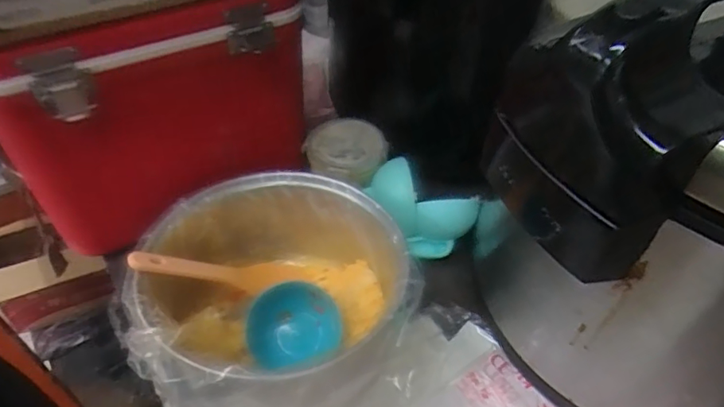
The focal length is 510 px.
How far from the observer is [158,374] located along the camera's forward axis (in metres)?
0.374

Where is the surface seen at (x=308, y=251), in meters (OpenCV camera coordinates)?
(-0.063, 0.057, 0.605)

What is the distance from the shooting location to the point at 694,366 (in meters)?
0.431

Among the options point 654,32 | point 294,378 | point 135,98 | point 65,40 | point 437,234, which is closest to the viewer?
point 654,32

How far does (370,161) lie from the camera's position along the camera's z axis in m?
0.642

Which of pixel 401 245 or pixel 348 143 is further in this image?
pixel 348 143

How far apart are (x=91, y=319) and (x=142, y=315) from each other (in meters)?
1.173

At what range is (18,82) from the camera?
443 millimetres

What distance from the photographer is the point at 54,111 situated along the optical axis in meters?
0.470

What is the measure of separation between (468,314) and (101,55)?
0.458 metres

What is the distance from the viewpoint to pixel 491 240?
0.572 metres

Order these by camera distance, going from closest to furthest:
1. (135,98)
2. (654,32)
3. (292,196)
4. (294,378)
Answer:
1. (654,32)
2. (294,378)
3. (135,98)
4. (292,196)

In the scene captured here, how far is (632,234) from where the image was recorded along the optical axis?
31.1 centimetres

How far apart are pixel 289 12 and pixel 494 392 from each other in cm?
43.9

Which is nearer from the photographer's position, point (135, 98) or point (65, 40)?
point (65, 40)

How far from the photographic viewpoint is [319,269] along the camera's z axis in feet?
1.986

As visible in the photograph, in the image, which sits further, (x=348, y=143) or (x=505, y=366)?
(x=348, y=143)

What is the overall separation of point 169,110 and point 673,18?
1.481 feet

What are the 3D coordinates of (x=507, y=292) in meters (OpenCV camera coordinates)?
(0.157, 0.096, 0.554)

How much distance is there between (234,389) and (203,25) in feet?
1.125

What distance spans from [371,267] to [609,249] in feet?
0.910

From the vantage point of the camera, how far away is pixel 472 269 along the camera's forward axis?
0.616 meters

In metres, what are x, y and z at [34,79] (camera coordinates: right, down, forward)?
(-0.285, -0.108, 0.445)
